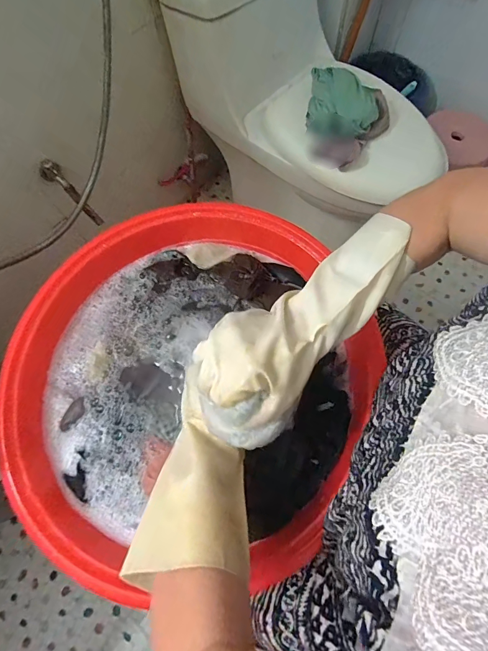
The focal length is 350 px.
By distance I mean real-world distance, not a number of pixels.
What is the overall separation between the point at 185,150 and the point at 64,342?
78.5 centimetres

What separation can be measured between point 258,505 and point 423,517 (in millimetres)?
314

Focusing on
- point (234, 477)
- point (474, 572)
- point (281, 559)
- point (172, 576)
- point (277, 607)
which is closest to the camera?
point (474, 572)

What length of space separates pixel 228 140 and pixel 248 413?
0.853 m

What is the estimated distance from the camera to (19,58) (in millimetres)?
736

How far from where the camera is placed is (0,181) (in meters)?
0.881

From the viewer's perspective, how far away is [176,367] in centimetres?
56.1

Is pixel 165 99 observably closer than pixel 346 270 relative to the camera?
No

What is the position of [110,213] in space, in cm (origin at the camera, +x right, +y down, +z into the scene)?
(-41.9, -36.4, 111.9)

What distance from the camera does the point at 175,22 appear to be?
70.3 cm

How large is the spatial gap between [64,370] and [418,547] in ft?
1.723

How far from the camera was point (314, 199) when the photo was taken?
0.903 m

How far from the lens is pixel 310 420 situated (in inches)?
20.13

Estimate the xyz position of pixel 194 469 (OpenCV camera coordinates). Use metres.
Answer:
(-0.044, 0.132, 0.351)

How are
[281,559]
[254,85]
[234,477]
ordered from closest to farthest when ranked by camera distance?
[234,477] < [281,559] < [254,85]

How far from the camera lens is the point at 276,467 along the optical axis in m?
0.489

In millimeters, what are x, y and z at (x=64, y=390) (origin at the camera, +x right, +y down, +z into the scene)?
(-266, 92, 561)

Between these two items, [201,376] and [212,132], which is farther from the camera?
[212,132]

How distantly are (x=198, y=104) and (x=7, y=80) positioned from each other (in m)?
0.422

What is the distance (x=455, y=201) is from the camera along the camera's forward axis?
0.322 metres

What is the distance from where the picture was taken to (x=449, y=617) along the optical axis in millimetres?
155

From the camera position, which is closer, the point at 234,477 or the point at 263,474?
the point at 234,477

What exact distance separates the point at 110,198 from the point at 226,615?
1.096 metres
